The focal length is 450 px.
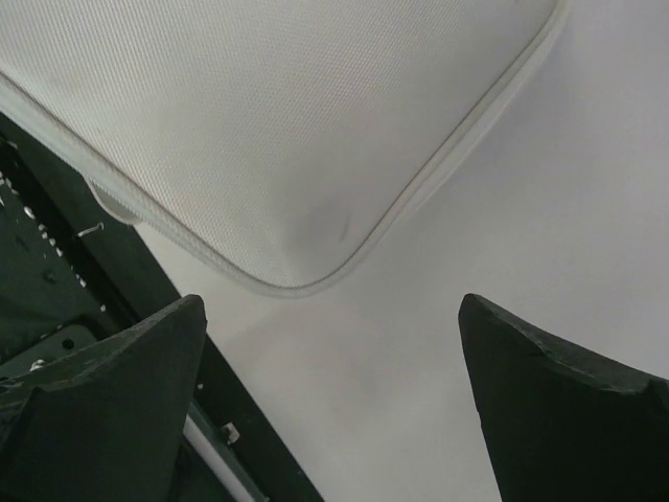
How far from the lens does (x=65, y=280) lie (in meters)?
0.261

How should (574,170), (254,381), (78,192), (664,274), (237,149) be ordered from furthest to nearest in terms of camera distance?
(664,274)
(574,170)
(254,381)
(78,192)
(237,149)

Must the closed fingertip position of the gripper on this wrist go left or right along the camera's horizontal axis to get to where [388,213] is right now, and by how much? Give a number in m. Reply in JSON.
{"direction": "right", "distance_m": 0.027}

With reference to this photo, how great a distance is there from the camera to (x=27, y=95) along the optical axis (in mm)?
167

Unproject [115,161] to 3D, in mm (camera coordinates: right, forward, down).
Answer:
(-87, 178, -35)

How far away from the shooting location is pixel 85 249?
27.0 centimetres

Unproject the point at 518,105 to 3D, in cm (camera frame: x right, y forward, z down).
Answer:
(12.9, 31.2, -10.2)

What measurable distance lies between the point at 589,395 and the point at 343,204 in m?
0.151

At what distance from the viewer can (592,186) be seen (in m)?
0.340

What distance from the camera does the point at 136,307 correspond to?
284mm

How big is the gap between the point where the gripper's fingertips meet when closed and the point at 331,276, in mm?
79

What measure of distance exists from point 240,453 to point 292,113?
0.789 ft

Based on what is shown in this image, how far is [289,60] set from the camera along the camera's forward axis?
18.3cm

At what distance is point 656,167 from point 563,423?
1.172 feet

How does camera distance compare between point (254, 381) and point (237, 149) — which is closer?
point (237, 149)

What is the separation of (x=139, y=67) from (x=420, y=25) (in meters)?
0.118

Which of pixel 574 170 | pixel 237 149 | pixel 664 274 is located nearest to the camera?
pixel 237 149

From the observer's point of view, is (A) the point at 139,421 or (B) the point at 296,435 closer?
(A) the point at 139,421

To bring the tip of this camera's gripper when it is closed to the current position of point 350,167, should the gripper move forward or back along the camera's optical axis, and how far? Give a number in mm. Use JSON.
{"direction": "forward", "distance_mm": 57}

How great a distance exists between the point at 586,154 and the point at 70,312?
368 millimetres

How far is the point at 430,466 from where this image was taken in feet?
1.159

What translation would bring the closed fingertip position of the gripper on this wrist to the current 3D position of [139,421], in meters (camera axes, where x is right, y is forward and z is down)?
(-0.042, -0.051, 0.020)

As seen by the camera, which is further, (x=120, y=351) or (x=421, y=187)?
(x=421, y=187)

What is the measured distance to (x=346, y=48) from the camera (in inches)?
7.38

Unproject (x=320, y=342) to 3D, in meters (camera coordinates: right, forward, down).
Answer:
(-0.010, 0.311, 0.063)

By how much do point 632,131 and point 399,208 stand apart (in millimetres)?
238

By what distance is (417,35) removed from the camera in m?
0.196
